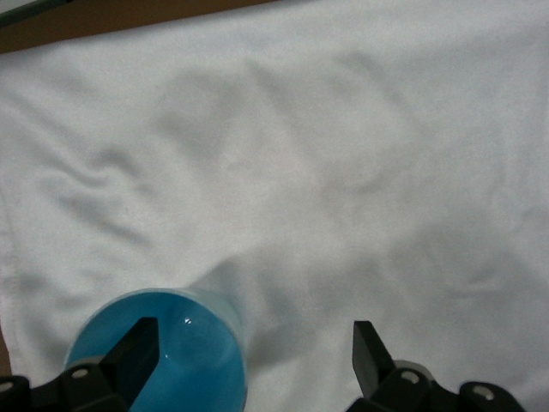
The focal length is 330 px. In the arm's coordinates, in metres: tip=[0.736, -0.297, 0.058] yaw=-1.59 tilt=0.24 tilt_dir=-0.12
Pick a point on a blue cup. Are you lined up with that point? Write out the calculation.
Blue cup: pixel (199, 375)
Where the gripper would land: (260, 316)
Offset right in the image ~ -0.039 m
Offset up in the image ~ -0.035 m
Image right, in the arm's axes = (cos(yaw), sin(yaw)) = (cos(-1.59), sin(-1.59)) = (-0.019, -1.000)
Image up, in the arm's axes = (-sin(yaw), cos(yaw)) = (1.000, -0.019)
Move = offset right * image right + offset up * image up = -0.039 * (-0.019, -1.000) + (-0.035) * (1.000, -0.019) = (-0.034, 0.040) m
Target = tip + move = (0.736, -0.297) + (-0.034, 0.040) = (0.702, -0.257) m
Length of the move = sqrt((-0.034)**2 + 0.040**2) = 0.052 m
Lined up (within 0.02 m)? 0.052 >= 0.02, so no
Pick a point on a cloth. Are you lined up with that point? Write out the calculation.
Cloth: pixel (330, 163)
Where the gripper would land: (260, 316)
Offset right in the image ~ 0.051 m
Offset up in the image ~ 0.103 m
Image right, in the arm's axes = (cos(yaw), sin(yaw)) = (cos(-1.59), sin(-1.59)) = (-0.019, -1.000)
Image up, in the arm's axes = (-sin(yaw), cos(yaw)) = (1.000, -0.019)
Move = offset right * image right + offset up * image up = 0.051 * (-0.019, -1.000) + 0.103 * (1.000, -0.019) = (0.102, -0.053) m
Target = tip + move = (0.736, -0.297) + (0.102, -0.053) = (0.838, -0.350) m
Length of the move = sqrt(0.102**2 + (-0.053)**2) = 0.115 m
Lined up (within 0.02 m)? 0.115 >= 0.02, so no
